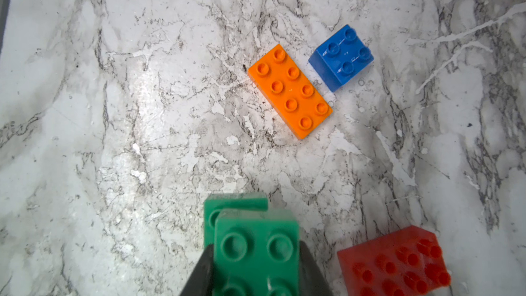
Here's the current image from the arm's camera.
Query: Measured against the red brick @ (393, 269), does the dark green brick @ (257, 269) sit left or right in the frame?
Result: left
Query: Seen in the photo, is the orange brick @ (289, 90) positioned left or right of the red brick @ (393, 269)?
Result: left
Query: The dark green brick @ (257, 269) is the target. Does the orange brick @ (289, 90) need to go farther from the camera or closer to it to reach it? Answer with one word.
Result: closer
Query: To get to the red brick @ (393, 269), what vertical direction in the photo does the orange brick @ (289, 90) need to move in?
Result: down
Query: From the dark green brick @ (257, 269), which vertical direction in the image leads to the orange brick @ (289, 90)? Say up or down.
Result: up
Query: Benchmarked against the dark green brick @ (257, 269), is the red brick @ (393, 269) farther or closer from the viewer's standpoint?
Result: farther
